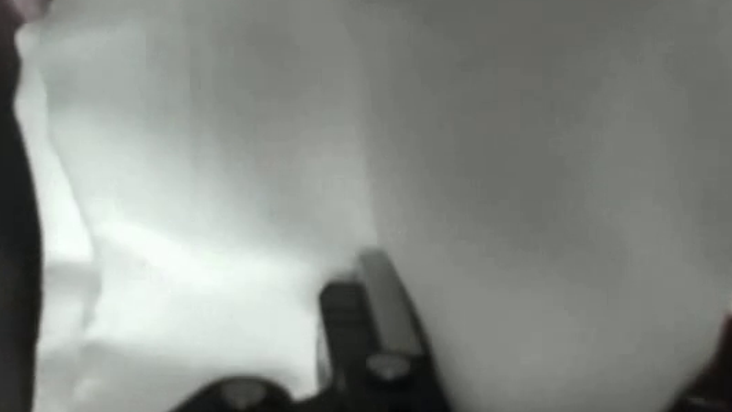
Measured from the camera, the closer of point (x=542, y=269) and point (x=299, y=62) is point (x=542, y=269).
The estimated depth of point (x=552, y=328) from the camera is 13 cm.
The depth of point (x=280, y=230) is 16 cm.
